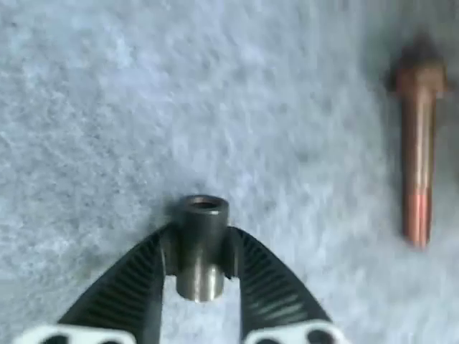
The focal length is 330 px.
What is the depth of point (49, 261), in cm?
11.3
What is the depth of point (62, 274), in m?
0.116
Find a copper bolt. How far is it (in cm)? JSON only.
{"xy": [419, 75], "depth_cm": 11.7}
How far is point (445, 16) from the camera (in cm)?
12.3
